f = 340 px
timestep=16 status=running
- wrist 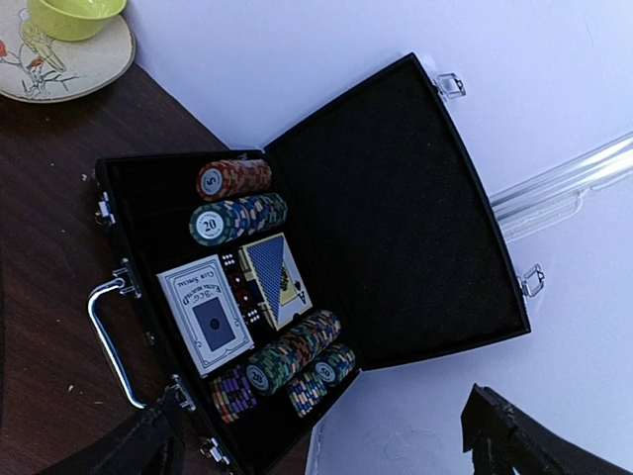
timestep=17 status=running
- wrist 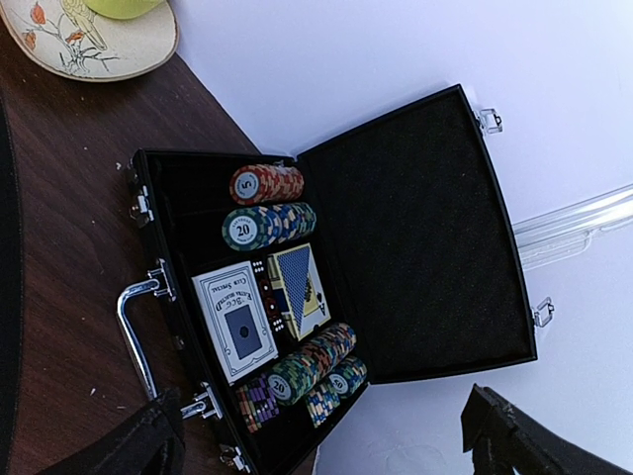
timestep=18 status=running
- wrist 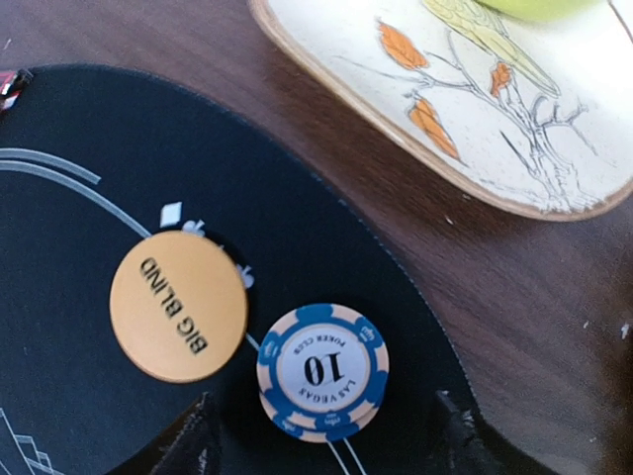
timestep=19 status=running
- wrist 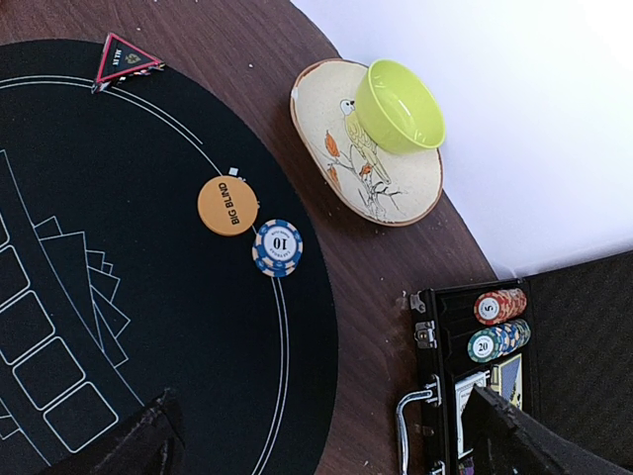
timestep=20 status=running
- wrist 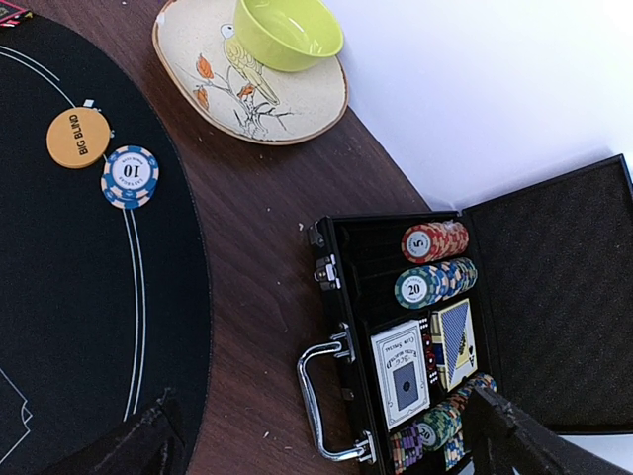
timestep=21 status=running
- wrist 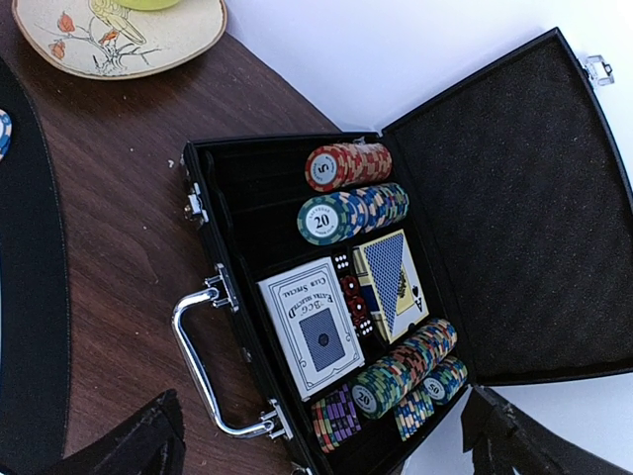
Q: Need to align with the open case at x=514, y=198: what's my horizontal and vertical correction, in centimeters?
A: 16.8 right, 1.1 up
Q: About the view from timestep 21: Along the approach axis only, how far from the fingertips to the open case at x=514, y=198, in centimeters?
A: 19.1
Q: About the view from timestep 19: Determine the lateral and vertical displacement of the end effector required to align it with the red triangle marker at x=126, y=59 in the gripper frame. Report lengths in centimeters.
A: 16.8 left, 13.3 up
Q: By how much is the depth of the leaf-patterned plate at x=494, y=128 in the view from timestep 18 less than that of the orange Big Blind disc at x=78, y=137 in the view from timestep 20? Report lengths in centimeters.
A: 7.9
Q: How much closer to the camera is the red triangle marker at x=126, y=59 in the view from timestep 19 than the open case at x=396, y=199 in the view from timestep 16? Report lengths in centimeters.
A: 11.0
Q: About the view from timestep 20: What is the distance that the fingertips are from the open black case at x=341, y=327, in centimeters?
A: 16.3
